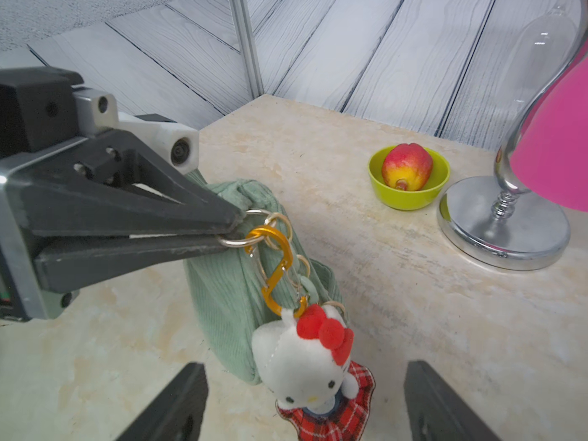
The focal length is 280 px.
Operator: Moving straight at a fixed speed, which of the plush cat keychain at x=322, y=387 or the red-yellow fruit at x=408, y=162 would take the camera more seconds to touch?
Robot: The red-yellow fruit.
Operator: Suppose a leash fixed at the camera lets a toy go as far as the red-yellow fruit at x=408, y=162 at most. Could the toy get to the plush cat keychain?
Robot: Yes.
Operator: Rotating the picture 90 degrees counterclockwise, which would sit farther left, the plush cat keychain or the red-yellow fruit at x=408, y=162?
Robot: The red-yellow fruit.
Operator: After rotating the image 180 degrees, would the red-yellow fruit at x=408, y=162 be shown lower than the plush cat keychain?
Robot: Yes.
